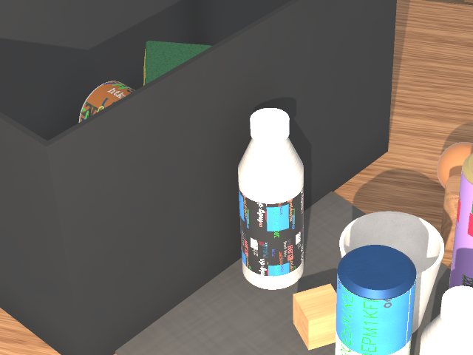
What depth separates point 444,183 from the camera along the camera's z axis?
1.006 meters

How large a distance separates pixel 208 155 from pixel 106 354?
175mm

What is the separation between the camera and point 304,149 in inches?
38.13

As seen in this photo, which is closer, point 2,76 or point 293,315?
point 293,315

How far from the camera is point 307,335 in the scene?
87.3cm

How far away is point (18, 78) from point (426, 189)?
390 millimetres

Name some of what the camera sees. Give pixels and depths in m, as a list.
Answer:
- bottle [271, 203]: 0.876 m

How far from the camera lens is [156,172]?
831mm

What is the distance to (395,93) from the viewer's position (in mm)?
1157

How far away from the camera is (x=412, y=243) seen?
2.931 ft

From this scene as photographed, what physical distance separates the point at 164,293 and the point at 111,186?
0.454 ft

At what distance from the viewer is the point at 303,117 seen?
94.6 cm

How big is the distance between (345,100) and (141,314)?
26.3 centimetres

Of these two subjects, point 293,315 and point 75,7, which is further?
point 75,7

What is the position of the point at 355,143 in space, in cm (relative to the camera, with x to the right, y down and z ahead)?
(10.9, -3.1, 102.9)

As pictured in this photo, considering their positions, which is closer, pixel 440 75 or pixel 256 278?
pixel 256 278

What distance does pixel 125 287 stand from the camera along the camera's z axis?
861 millimetres

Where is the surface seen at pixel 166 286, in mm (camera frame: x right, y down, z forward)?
(-56, 87, 901)
